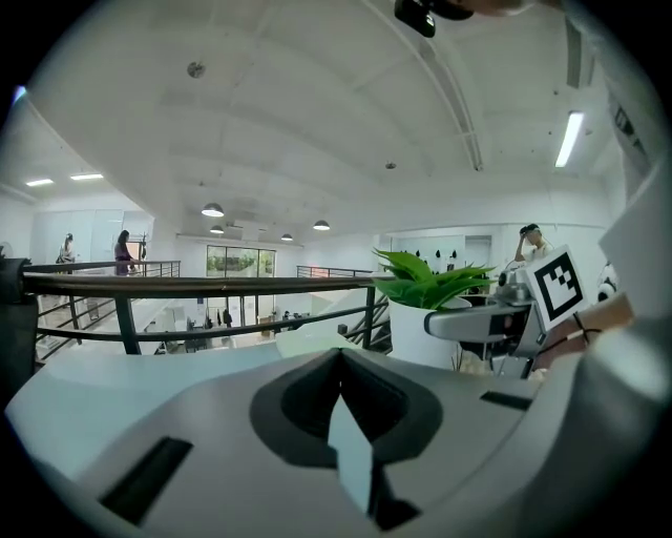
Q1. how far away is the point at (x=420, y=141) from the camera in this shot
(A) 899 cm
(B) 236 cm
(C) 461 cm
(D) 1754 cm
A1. (B) 236 cm

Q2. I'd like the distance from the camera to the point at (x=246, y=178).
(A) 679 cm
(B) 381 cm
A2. (B) 381 cm

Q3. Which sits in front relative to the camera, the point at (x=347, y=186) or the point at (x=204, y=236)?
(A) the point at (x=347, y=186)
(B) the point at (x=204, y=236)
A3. (A) the point at (x=347, y=186)

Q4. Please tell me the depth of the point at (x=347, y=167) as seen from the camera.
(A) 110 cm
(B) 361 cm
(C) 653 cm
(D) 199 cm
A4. (B) 361 cm

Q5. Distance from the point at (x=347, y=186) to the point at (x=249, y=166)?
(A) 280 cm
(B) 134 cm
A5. (A) 280 cm

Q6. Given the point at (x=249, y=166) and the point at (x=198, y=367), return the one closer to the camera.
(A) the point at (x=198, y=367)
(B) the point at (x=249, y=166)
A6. (A) the point at (x=198, y=367)

